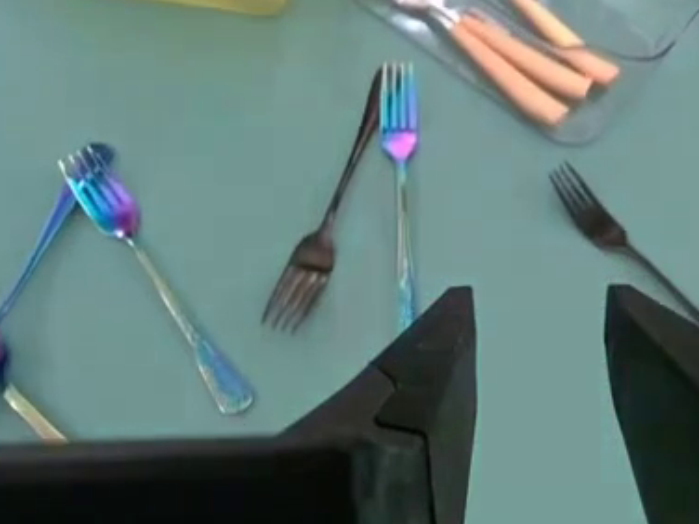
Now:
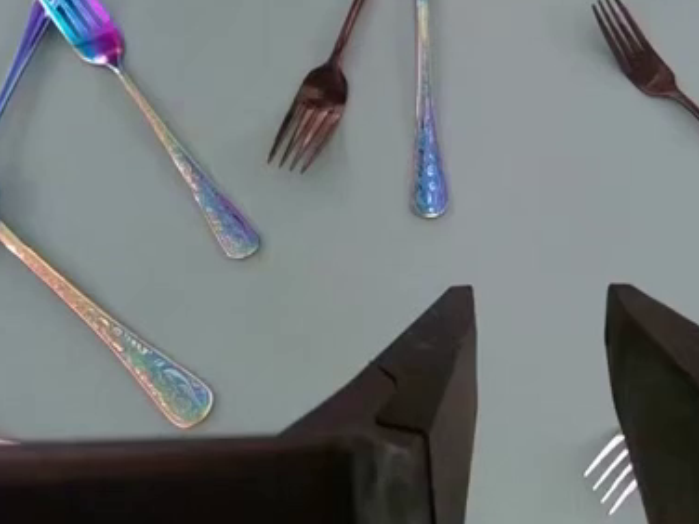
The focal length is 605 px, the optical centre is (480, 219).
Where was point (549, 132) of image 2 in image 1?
[515, 286]
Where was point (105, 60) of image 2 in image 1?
[121, 234]
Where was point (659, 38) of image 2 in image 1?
[609, 199]
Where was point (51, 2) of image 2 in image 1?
[78, 186]
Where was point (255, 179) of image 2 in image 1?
[250, 338]
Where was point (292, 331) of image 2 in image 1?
hidden
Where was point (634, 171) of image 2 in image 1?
[594, 319]
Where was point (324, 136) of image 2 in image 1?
[312, 298]
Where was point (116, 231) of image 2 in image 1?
[118, 390]
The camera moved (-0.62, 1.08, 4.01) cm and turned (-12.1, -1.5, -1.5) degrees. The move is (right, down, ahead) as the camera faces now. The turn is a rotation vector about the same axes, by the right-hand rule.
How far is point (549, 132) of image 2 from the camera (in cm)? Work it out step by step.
Same point in image 1: (515, 286)
Lens distortion: small
Corrected for the turn = (515, 286) rotated by (12.1, 1.5, 1.5) degrees = (531, 159)
Disparity in y = 159 - 132 = 27 px
Pixels from centre = 159 - 219 = -60 px
Depth = (focal length * move down - pixels from centre * move ahead) / disparity = (605 * 1.08 - (-60) * 4.01) / 27 = (653.4 - (-240.6)) / 27 = 894 / 27 = 33.1 cm
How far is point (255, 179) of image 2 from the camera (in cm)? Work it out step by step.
Same point in image 1: (250, 338)
Lens distortion: small
Corrected for the turn = (250, 338) rotated by (12.1, 1.5, 1.5) degrees = (271, 203)
Disparity in y = 203 - 179 = 24 px
Pixels from centre = 203 - 219 = -16 px
Depth = (focal length * move down - pixels from centre * move ahead) / disparity = (605 * 1.08 - (-16) * 4.01) / 24 = (653.4 - (-64.16)) / 24 = 717.56 / 24 = 29.9 cm
